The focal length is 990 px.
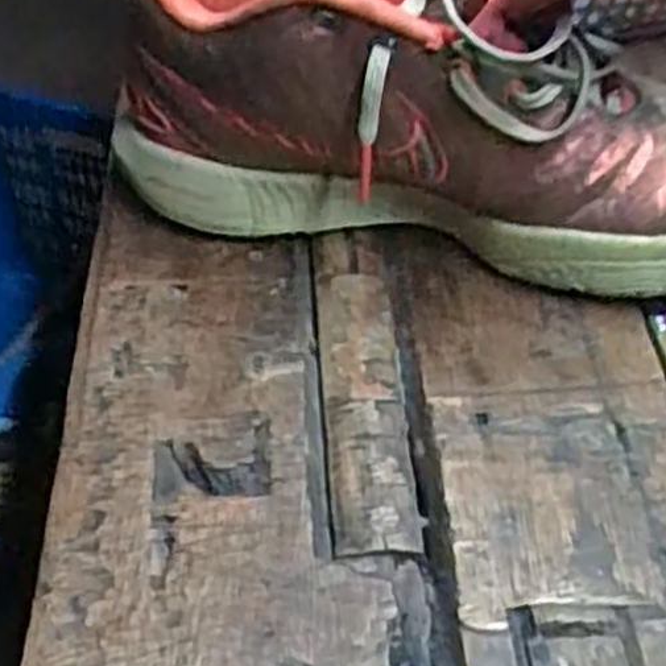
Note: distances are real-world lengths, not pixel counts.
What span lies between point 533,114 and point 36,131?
3.488 feet

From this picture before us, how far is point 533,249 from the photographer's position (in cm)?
42.1

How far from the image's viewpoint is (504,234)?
424mm

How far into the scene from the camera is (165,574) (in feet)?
1.095

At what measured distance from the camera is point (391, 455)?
0.370m

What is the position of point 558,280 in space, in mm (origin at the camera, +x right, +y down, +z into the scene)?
(96, -22, 426)

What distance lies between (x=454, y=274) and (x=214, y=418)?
13.3 cm

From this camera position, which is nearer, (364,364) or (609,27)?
(364,364)

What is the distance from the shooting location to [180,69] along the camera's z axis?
0.415 metres

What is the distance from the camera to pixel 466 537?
1.125ft

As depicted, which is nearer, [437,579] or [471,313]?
[437,579]

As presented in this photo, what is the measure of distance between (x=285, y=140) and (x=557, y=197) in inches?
4.47

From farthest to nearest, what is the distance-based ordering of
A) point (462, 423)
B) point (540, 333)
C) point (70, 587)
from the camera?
point (540, 333), point (462, 423), point (70, 587)

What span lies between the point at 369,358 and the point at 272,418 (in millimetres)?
51

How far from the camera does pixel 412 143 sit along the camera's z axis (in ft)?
1.307

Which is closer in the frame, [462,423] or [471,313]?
[462,423]

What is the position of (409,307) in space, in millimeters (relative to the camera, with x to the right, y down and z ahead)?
(33, -11, 430)

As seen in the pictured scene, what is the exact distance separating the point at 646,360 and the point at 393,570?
148 mm

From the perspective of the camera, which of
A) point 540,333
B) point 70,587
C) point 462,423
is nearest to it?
point 70,587

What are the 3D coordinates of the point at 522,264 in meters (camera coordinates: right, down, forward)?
(0.082, -0.029, 0.430)

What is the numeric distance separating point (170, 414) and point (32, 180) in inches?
42.63

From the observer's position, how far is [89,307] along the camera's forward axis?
1.420ft

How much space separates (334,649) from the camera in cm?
31.4
